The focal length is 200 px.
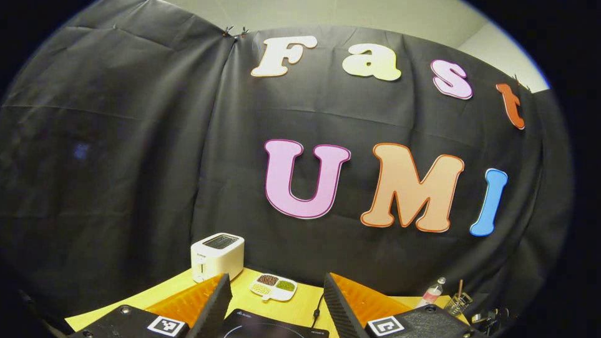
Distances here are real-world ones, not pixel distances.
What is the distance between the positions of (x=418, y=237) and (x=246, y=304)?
2.068 feet

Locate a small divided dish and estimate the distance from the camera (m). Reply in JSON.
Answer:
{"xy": [274, 286], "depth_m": 0.591}

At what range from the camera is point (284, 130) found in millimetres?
745

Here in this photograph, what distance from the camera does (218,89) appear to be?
87.2 centimetres

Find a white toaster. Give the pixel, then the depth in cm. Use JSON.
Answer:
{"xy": [217, 256], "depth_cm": 49.9}

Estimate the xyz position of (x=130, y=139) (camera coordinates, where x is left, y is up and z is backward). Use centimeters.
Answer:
(57.5, 13.6, -49.9)

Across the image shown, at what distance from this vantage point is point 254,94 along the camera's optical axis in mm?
806

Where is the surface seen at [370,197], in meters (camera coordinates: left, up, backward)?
(-0.237, -0.102, -0.637)

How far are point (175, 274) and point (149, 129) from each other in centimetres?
70.2

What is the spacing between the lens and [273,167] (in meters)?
0.720

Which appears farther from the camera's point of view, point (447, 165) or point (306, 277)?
point (306, 277)

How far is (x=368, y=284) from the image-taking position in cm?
61.5

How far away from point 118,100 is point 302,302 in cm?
101.6

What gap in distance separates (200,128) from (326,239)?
73.3 cm

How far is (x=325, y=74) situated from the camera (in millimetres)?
733

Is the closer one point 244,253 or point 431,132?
point 431,132

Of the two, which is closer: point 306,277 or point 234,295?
point 234,295

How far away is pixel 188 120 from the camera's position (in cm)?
72.3

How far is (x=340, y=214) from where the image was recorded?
657mm
